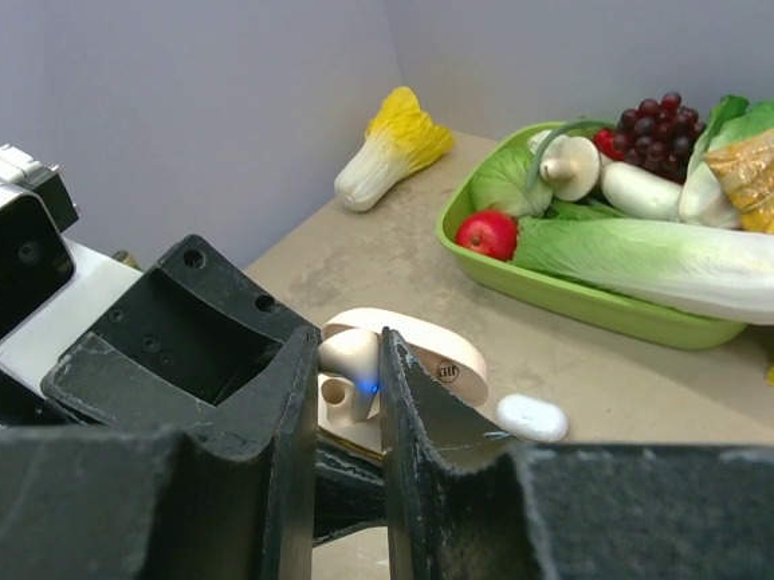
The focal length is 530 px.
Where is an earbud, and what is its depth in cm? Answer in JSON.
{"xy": [349, 355], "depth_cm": 13.7}
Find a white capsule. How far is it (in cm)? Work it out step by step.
Pixel: (534, 419)
Edge pixels: (497, 408), (567, 430)
Size in pixels = sqrt((567 - 497)^2 + (430 - 408)^2) = 73 px
Actual size: about 6.6 cm
Distance = focal length * actual size / size in pixels = 530 * 6.6 / 73 = 47.9 cm
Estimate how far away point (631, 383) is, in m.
0.514
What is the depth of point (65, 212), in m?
0.196
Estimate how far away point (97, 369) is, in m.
0.163
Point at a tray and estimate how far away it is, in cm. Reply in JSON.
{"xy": [644, 321], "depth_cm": 50.1}
